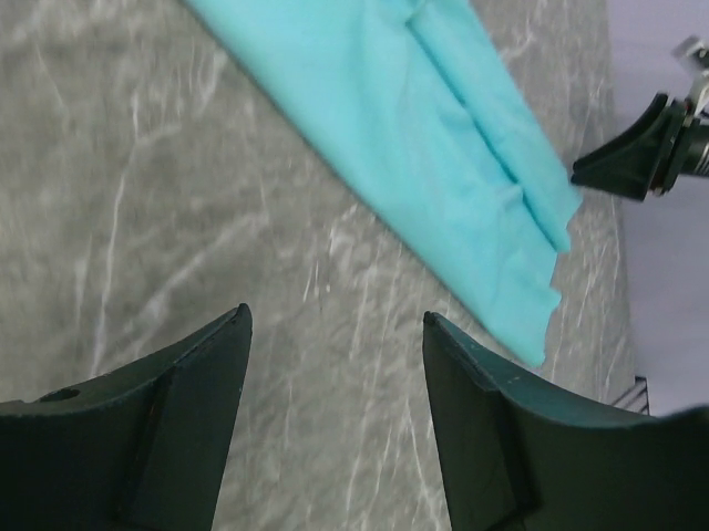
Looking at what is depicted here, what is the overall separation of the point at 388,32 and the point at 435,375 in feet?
1.006

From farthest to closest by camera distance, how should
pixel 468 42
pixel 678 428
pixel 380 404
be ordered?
pixel 468 42 → pixel 380 404 → pixel 678 428

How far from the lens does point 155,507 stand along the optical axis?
81mm

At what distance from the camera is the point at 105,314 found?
232 millimetres

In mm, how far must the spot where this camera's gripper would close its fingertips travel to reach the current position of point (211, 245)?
149

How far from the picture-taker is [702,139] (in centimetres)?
44.4

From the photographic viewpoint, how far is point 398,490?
36.5 cm

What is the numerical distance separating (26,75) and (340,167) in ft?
0.623

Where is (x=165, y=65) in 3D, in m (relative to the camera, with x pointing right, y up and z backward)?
(-0.110, 0.120, -0.253)

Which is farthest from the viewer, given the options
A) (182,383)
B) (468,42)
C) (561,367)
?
(561,367)

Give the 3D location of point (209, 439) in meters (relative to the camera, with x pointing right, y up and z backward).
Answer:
(-0.037, -0.044, -0.110)

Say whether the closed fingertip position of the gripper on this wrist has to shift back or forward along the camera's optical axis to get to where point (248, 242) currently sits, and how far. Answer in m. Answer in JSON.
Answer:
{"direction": "forward", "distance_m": 0.135}

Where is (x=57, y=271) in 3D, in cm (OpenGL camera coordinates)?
(-15.1, -0.2, -21.8)

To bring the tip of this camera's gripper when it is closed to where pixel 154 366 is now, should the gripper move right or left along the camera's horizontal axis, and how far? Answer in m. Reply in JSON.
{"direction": "left", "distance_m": 0.036}

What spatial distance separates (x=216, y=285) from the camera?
0.270 metres

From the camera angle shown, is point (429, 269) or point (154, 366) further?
point (429, 269)

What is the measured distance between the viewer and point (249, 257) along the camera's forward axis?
28.5 cm

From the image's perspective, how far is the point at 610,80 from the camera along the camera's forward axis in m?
0.672

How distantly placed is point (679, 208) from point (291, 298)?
64.8 cm

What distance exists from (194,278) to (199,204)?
0.149ft

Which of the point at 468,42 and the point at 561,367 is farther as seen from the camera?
the point at 561,367

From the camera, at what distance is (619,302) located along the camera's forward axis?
0.671 m

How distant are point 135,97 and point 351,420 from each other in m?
0.264

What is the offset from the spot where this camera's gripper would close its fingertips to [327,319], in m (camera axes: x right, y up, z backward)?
(-0.013, -0.020, -0.174)

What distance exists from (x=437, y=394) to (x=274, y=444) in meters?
0.202

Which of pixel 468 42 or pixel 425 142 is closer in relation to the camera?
pixel 425 142

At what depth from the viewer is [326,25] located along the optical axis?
1.017 ft
